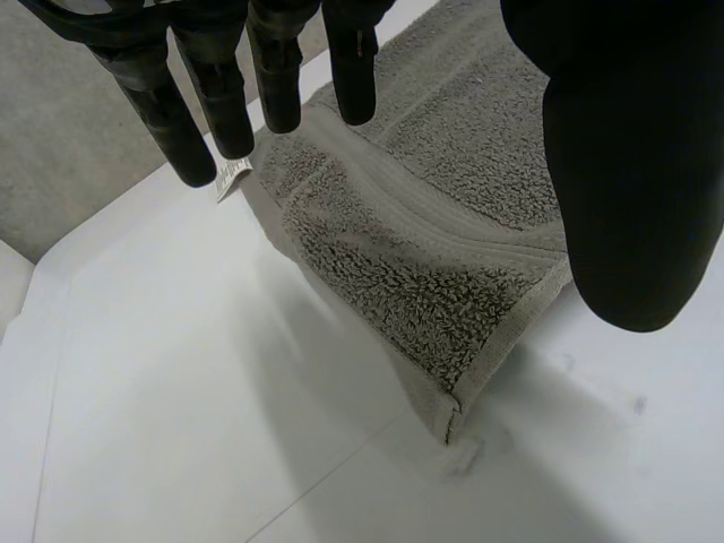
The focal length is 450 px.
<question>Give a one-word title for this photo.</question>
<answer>Towel</answer>
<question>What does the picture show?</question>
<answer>A grey towel with a white tag lies on a white surface beneath the black fingers of a gripper.</answer>
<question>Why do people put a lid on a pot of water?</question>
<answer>To make it boil faster</answer>
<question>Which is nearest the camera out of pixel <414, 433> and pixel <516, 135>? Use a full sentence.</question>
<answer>Of pixel <414, 433> and pixel <516, 135>, the shallower in depth is pixel <414, 433>.</answer>
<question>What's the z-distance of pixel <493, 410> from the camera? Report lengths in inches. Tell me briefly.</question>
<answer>Pixel <493, 410> appears at a camera distance of 6.1 inches.</answer>
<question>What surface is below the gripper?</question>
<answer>A smooth white tabletop</answer>
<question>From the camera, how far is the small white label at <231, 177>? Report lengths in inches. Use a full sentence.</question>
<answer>Relative to the camera, the small white label at <231, 177> sits at a depth of 16.0 inches.</answer>
